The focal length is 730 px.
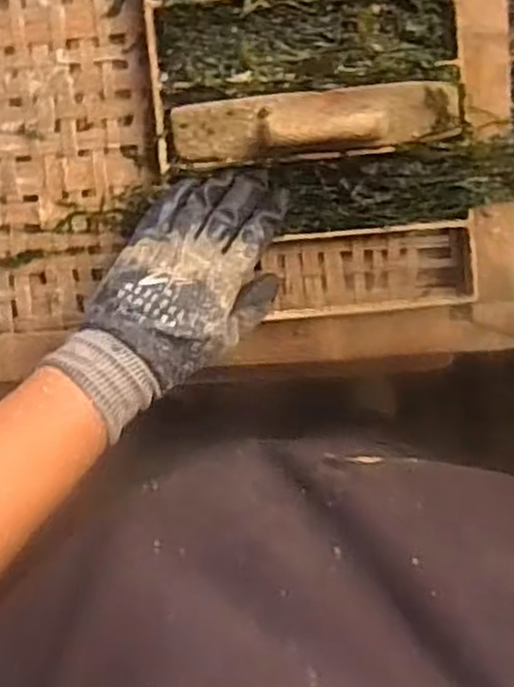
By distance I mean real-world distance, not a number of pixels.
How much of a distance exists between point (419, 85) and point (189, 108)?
0.168 m

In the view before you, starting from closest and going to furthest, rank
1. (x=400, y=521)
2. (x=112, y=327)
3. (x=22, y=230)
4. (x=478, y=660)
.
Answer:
(x=478, y=660)
(x=400, y=521)
(x=112, y=327)
(x=22, y=230)

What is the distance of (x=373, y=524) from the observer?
0.915ft

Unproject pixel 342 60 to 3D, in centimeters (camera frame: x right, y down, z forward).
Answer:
(6.3, -20.9, 51.6)

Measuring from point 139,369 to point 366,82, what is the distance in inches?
10.23

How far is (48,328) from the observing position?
579 millimetres

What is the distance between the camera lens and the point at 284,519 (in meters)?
0.286

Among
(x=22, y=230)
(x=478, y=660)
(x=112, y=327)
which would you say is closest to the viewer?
(x=478, y=660)

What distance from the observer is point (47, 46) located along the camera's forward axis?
0.530 metres

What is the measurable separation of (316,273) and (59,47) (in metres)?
0.265

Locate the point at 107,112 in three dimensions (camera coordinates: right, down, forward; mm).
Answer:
(-115, -178, 541)

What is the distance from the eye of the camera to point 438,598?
10.12 inches

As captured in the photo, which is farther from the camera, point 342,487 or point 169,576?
point 342,487

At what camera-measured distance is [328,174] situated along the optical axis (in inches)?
20.96

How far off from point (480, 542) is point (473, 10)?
40.3 centimetres

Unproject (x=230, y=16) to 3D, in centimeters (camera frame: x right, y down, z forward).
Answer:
(-1.9, -24.0, 50.7)

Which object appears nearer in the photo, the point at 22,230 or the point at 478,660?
the point at 478,660

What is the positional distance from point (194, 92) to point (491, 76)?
22.6 centimetres

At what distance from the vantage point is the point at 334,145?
0.524m

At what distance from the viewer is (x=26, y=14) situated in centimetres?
52.6

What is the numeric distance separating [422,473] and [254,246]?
0.244m

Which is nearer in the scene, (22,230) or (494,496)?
(494,496)

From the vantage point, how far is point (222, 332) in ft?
1.651
